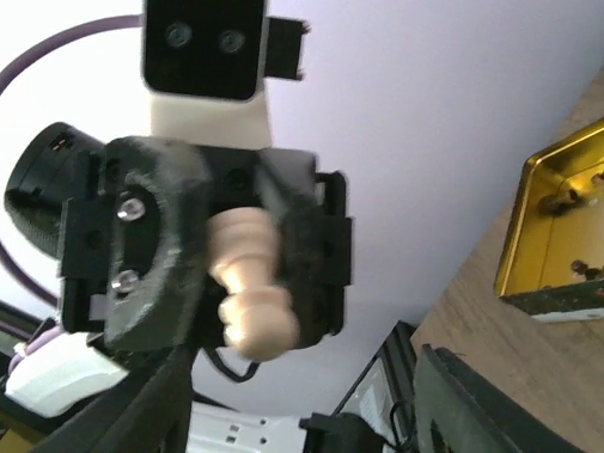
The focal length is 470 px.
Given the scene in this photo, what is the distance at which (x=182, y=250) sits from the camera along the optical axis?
87mm

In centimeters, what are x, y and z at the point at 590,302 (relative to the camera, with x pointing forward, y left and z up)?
(37.6, -23.0, -6.1)

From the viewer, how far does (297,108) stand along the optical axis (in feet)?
2.11

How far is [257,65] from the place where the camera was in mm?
166

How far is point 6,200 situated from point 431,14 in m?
0.56

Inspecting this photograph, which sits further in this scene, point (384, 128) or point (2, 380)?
point (384, 128)

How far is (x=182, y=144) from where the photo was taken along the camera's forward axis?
0.416 feet

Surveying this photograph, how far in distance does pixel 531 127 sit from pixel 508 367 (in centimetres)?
35.2

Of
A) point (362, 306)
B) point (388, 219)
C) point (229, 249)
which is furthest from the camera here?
point (362, 306)

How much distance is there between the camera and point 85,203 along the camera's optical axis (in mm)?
159

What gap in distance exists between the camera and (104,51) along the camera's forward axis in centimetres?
59.0

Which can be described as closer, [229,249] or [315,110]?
[229,249]

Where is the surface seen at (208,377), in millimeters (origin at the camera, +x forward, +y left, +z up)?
(785, 156, -250)

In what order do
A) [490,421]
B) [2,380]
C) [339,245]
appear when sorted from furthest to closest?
1. [2,380]
2. [339,245]
3. [490,421]

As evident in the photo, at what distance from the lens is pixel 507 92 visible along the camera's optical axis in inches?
24.95

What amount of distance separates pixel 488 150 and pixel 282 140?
29.2 cm

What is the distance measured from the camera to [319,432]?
1.426ft

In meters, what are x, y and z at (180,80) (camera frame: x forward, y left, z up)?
(0.161, 0.043, 0.051)

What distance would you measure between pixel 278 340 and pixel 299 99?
592 millimetres

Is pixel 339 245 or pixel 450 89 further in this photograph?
pixel 450 89

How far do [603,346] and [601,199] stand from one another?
0.15 m

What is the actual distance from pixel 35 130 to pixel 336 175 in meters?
0.59

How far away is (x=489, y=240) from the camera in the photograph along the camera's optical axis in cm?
60.5
